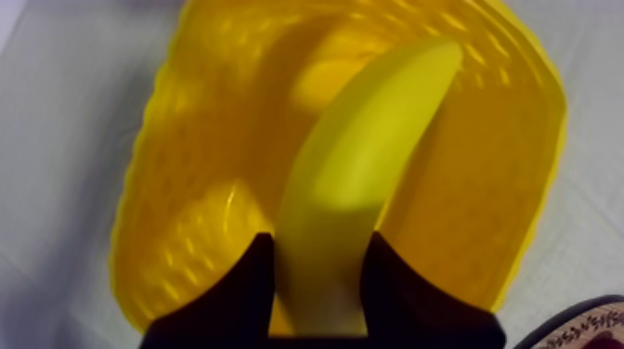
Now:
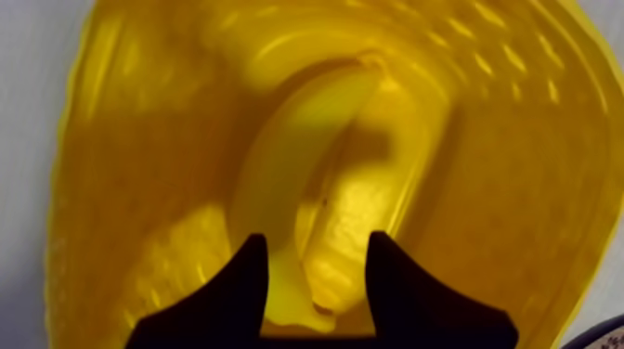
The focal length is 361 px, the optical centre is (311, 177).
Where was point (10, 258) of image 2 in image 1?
[46, 225]
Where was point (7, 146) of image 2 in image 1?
[57, 124]
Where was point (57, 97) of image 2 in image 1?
[109, 84]
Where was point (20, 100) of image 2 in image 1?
[74, 85]
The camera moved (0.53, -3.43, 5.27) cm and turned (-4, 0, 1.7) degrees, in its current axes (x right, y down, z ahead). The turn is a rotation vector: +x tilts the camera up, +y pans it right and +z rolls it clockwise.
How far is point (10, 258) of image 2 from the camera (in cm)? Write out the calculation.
Same point in image 1: (46, 225)
Lens distortion: too large to triangulate
Depth ≈ 21.2 cm
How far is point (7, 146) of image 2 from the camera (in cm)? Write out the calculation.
Same point in image 1: (57, 124)
Lens distortion: too large to triangulate
Depth ≈ 19.8 cm
